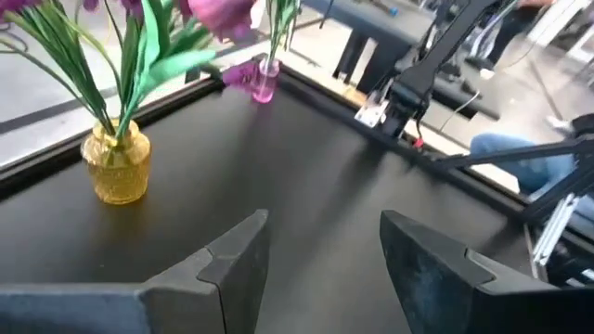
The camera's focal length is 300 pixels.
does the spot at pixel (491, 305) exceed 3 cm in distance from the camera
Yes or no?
Yes
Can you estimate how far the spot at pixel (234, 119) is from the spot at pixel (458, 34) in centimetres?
About 47.3 cm
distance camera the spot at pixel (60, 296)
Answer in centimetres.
About 3.5 cm
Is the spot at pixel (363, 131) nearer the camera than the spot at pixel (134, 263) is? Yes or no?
No
